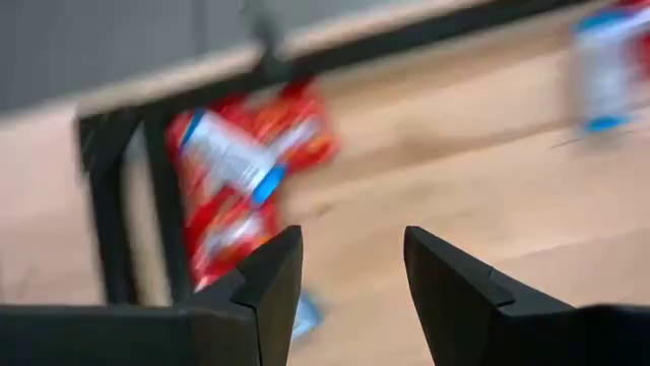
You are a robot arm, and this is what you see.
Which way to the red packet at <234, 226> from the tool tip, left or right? That's left.
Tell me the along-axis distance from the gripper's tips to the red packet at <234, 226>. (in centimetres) 14.2 cm.
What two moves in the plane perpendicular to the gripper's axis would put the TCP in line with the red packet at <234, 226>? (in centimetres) Go 8.6 cm left and 6.6 cm down.
